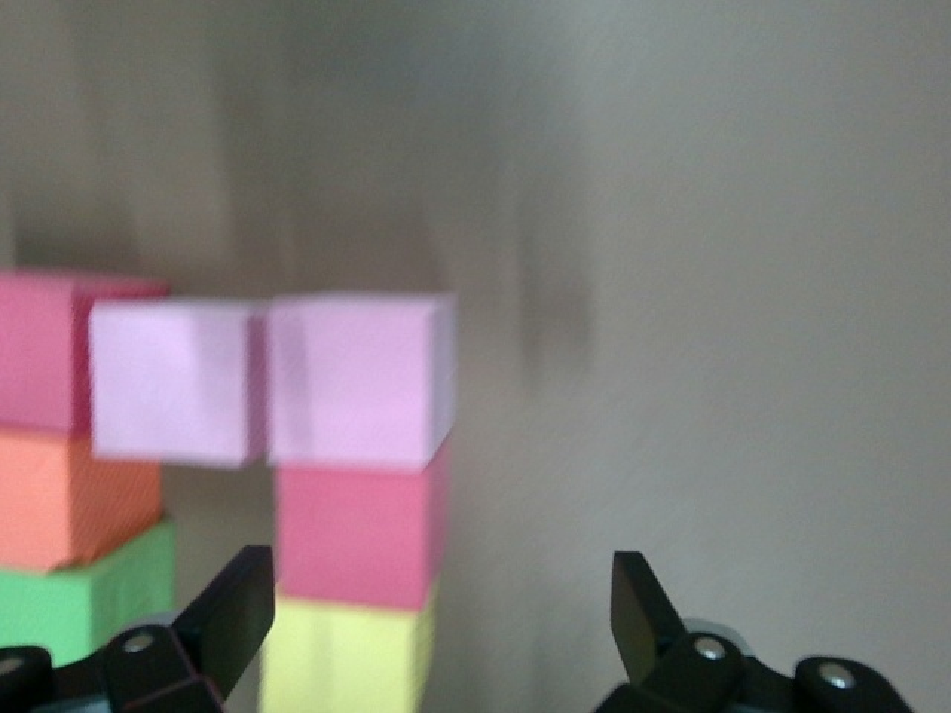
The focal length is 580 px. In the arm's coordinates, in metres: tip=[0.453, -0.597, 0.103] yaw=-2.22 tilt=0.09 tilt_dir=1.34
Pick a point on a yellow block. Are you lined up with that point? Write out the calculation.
Yellow block: at (335, 657)
Spot straight below the gripper: (477, 464)
Offset right in the picture: about -0.053 m
Offset up in the picture: about -0.061 m
Picture right, in the arm's axes = (cos(yaw), sin(yaw)) = (cos(-2.22), sin(-2.22)) = (-0.605, -0.797)
Picture up, in the arm's axes = (-sin(yaw), cos(yaw)) = (0.797, -0.605)
Move = offset right * picture right + offset up * picture up = -0.053 * (-0.605, -0.797) + (-0.061) * (0.797, -0.605) = (-0.017, 0.079) m
New position = tip + move = (0.453, -0.597) + (-0.017, 0.079) = (0.436, -0.518) m
Length of the move = sqrt((-0.017)^2 + 0.079^2) = 0.081 m
Lined up (within 0.02 m)? 0.081 >= 0.02, so no
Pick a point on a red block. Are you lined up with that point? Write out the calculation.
Red block: at (361, 531)
Spot straight below the gripper: (477, 464)
Offset right in the picture: about -0.040 m
Offset up in the picture: about -0.009 m
Picture right, in the arm's axes = (cos(yaw), sin(yaw)) = (cos(-2.22), sin(-2.22)) = (-0.605, -0.797)
Picture up, in the arm's axes = (-sin(yaw), cos(yaw)) = (0.797, -0.605)
Move = offset right * picture right + offset up * picture up = -0.040 * (-0.605, -0.797) + (-0.009) * (0.797, -0.605) = (0.017, 0.037) m
New position = tip + move = (0.453, -0.597) + (0.017, 0.037) = (0.470, -0.560) m
Length of the move = sqrt(0.017^2 + 0.037^2) = 0.041 m
Lined up (within 0.02 m)? 0.041 >= 0.02, so no
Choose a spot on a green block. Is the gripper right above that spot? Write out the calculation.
Green block: at (67, 612)
Spot straight below the gripper: (477, 464)
Offset right in the picture: about -0.166 m
Offset up in the picture: about -0.047 m
Picture right, in the arm's axes = (cos(yaw), sin(yaw)) = (cos(-2.22), sin(-2.22)) = (-0.605, -0.797)
Picture up, in the arm's axes = (-sin(yaw), cos(yaw)) = (0.797, -0.605)
Move = offset right * picture right + offset up * picture up = -0.166 * (-0.605, -0.797) + (-0.047) * (0.797, -0.605) = (0.063, 0.161) m
New position = tip + move = (0.453, -0.597) + (0.063, 0.161) = (0.516, -0.436) m
Length of the move = sqrt(0.063^2 + 0.161^2) = 0.173 m
Lined up (within 0.02 m)? 0.173 >= 0.02, so no
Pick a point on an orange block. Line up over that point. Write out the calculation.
Orange block: at (70, 505)
Spot straight below the gripper: (477, 464)
Offset right in the picture: about -0.161 m
Offset up in the picture: about -0.002 m
Picture right, in the arm's axes = (cos(yaw), sin(yaw)) = (cos(-2.22), sin(-2.22)) = (-0.605, -0.797)
Picture up, in the arm's axes = (-sin(yaw), cos(yaw)) = (0.797, -0.605)
Move = offset right * picture right + offset up * picture up = -0.161 * (-0.605, -0.797) + (-0.002) * (0.797, -0.605) = (0.096, 0.130) m
New position = tip + move = (0.453, -0.597) + (0.096, 0.130) = (0.549, -0.467) m
Length of the move = sqrt(0.096^2 + 0.130^2) = 0.162 m
Lined up before moving (within 0.02 m)? 0.162 >= 0.02, so no
